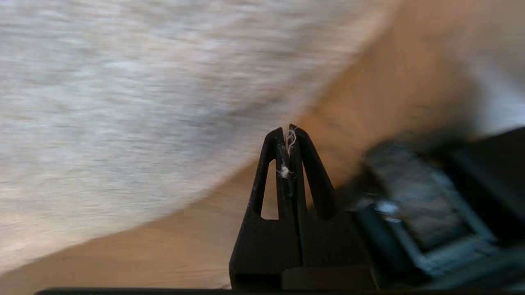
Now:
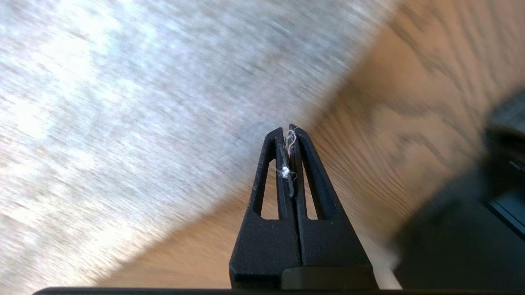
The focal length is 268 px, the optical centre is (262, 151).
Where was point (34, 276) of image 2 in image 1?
out of view
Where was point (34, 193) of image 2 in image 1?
out of view
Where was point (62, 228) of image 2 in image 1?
out of view
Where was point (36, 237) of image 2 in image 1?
out of view
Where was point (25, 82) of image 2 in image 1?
out of view
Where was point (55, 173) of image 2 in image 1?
out of view
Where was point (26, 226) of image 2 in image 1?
out of view
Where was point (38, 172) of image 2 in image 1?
out of view
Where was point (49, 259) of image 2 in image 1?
out of view
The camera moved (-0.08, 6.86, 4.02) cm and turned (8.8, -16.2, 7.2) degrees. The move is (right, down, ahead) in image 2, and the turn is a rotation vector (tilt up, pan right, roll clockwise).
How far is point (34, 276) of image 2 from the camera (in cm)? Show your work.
Same point in image 1: out of view, so can't triangulate
Depth: about 21.9 cm
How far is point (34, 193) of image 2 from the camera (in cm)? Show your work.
Same point in image 1: out of view, so can't triangulate
Depth: about 16.8 cm
